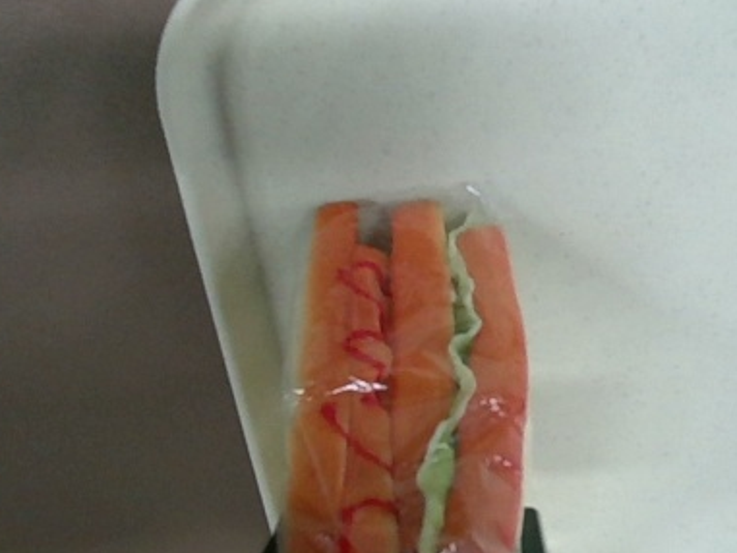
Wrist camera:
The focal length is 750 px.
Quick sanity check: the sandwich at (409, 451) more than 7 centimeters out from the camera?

Yep.

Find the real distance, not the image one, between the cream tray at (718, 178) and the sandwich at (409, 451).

10.5 centimeters.

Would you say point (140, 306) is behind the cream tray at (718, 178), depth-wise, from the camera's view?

Yep.

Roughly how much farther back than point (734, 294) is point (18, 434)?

4.6 centimeters.

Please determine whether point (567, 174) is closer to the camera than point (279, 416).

Yep.

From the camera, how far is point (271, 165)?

18.9 centimeters.

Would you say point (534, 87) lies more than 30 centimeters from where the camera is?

Nope.

